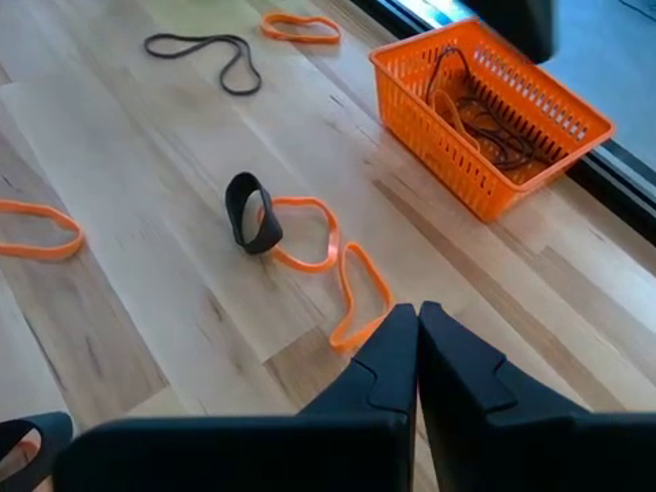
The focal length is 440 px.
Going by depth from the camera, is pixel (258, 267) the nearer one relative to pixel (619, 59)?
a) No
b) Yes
b
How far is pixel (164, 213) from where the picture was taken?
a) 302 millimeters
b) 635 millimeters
a
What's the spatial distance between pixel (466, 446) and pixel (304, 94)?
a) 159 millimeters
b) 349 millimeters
b
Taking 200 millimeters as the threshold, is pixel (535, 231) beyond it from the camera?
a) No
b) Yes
b
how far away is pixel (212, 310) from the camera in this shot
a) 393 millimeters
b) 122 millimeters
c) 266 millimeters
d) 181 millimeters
c
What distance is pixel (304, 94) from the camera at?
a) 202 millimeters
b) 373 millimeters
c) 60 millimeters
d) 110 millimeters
b
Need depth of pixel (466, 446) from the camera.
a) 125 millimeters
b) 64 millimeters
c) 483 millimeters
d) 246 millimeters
b
